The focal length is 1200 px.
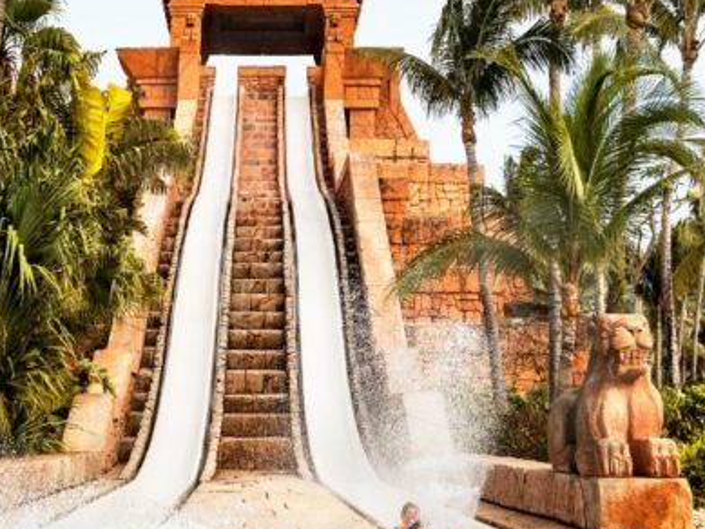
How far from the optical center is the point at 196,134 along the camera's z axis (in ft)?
74.2

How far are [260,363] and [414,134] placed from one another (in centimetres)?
1306

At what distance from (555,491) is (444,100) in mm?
10389

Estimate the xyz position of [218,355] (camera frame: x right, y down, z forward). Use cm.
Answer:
(-154, 105, 1375)

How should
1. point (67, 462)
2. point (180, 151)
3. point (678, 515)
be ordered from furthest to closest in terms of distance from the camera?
1. point (180, 151)
2. point (67, 462)
3. point (678, 515)

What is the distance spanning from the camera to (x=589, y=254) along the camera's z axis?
448 inches

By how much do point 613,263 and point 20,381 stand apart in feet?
19.2

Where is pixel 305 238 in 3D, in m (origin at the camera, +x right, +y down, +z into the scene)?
(-0.68, -0.37, 17.24)

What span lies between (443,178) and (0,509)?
12.6 m

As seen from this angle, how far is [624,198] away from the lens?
1148cm

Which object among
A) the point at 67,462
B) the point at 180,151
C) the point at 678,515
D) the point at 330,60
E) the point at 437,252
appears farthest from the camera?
the point at 330,60

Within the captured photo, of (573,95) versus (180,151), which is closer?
(573,95)

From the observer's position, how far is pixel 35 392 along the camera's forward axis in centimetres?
1101

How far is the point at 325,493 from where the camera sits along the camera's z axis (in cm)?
1025

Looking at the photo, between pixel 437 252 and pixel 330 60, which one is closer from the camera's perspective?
pixel 437 252

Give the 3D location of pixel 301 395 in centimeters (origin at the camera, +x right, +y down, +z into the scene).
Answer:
(-56, 145, 1318)

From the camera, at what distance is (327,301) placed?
1514 centimetres

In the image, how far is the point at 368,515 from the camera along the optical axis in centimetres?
884

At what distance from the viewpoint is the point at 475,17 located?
17457mm

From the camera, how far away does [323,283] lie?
1566cm

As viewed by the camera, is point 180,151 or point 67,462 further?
point 180,151

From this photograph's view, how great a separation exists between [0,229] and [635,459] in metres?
5.84

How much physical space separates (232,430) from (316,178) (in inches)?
338
